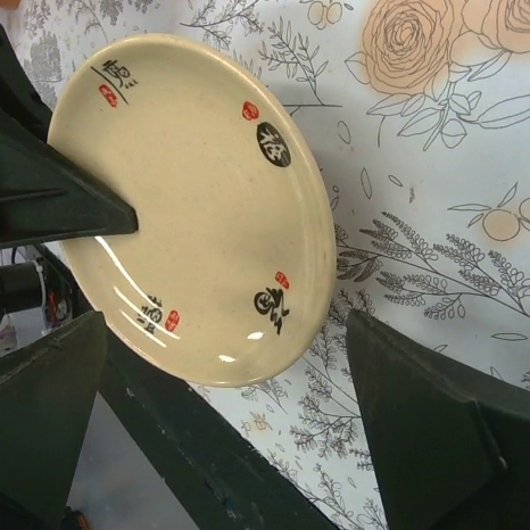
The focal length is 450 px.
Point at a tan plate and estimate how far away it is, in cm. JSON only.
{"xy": [215, 291], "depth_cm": 20.7}
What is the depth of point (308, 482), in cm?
24.6
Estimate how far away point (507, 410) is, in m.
0.067
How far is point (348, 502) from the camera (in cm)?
22.5
